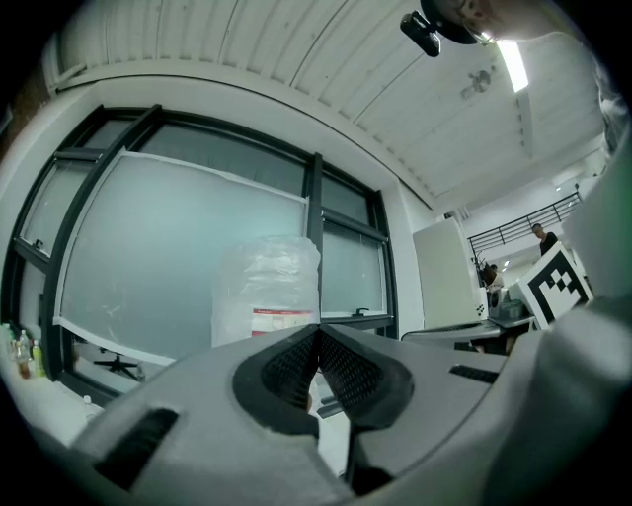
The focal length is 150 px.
Question: As seen in the photo, which lies farther from the camera: point column 227, row 283 or point column 374, row 213? Return JSON.
Answer: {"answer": "point column 374, row 213"}

Question: As seen in the photo, which lies farther from the camera: point column 296, row 148 or point column 407, row 208? Return JSON.
Answer: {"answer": "point column 407, row 208"}

Question: As seen in the photo, which lies farther from the camera: point column 353, row 279 or point column 402, row 189? Return JSON.
Answer: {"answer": "point column 402, row 189"}

Question: how far away is point column 370, row 208 from the camera in this shot
Use meters. Return JSON.
Answer: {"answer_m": 1.8}

